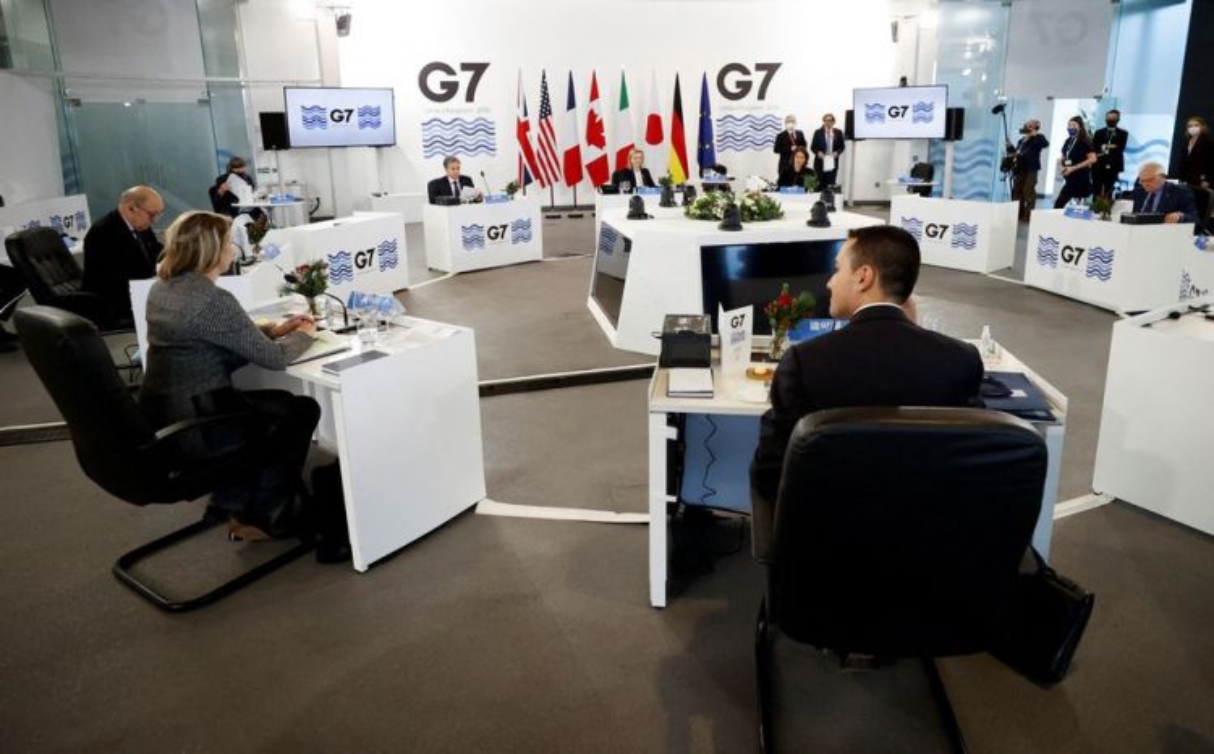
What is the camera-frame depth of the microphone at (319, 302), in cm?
359.6
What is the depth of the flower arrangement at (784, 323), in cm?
302.5
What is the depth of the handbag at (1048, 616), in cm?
199.7
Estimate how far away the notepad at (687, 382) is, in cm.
275.8
